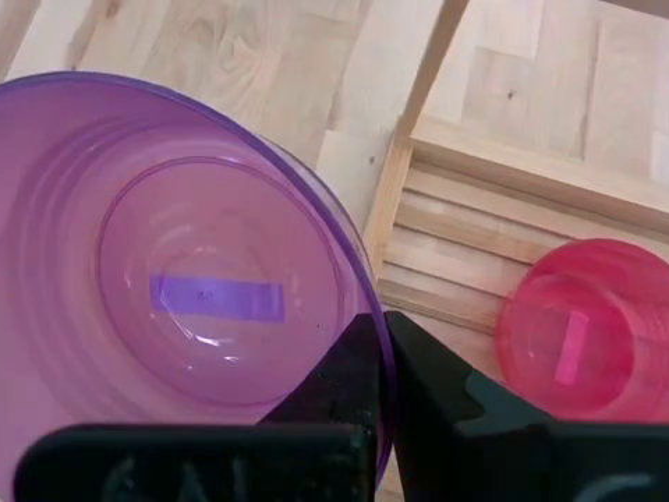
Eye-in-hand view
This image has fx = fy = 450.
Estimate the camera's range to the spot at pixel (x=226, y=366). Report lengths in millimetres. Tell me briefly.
The depth is 138 mm.
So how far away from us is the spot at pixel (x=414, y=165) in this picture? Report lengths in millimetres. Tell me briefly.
Roughly 318 mm from the viewpoint.
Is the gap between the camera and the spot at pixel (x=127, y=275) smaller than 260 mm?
yes
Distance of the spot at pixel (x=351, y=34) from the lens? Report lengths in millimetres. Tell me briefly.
Roughly 344 mm from the viewpoint.
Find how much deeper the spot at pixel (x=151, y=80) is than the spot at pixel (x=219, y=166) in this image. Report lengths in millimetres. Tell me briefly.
I'd say 206 mm.
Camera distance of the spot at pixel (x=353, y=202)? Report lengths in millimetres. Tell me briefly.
Around 312 mm.
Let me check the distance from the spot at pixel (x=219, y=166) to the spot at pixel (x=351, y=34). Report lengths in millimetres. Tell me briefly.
That's roughly 267 mm.
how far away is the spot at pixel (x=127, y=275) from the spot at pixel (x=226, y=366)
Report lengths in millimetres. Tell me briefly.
Close to 41 mm.
